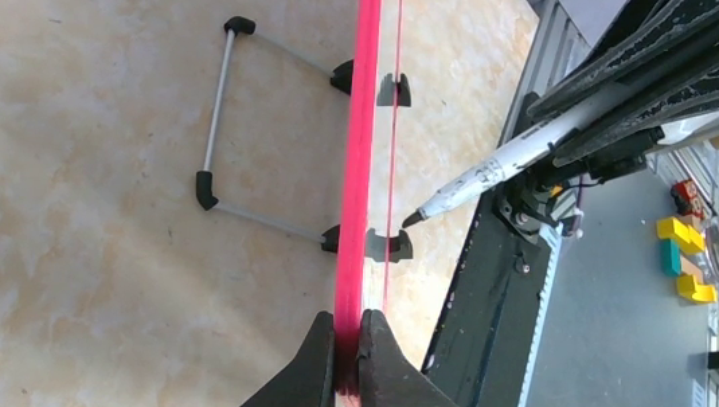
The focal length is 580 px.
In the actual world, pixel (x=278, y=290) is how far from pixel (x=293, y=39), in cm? 21.1 cm
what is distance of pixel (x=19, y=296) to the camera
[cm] 29.8 cm
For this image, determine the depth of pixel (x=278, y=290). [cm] 40.5 cm
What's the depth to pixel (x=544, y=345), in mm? 593 mm
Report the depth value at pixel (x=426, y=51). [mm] 609 mm
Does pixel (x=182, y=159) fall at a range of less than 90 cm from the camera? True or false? true
